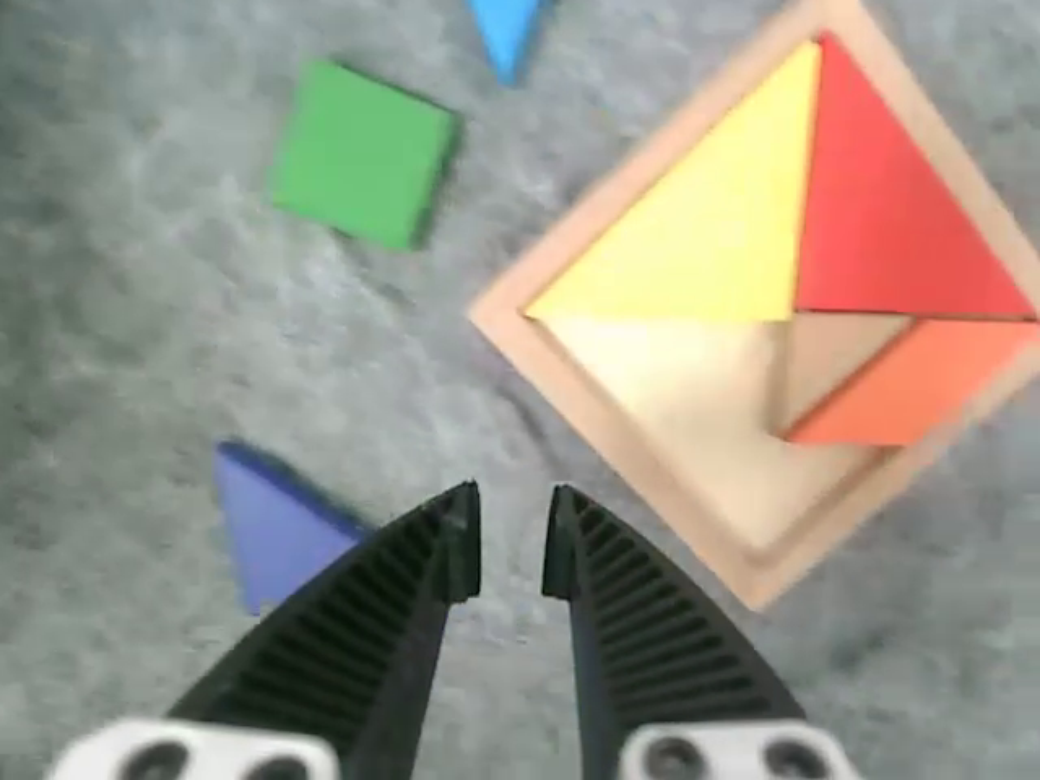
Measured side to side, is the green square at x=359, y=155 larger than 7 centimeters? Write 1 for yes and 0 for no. 0
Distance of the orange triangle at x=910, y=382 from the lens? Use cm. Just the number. 19.7
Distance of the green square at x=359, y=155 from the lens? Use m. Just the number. 0.178
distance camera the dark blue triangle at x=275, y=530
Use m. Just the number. 0.194
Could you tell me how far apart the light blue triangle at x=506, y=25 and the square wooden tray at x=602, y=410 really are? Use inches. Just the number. 3.8
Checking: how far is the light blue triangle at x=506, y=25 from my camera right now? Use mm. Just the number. 176
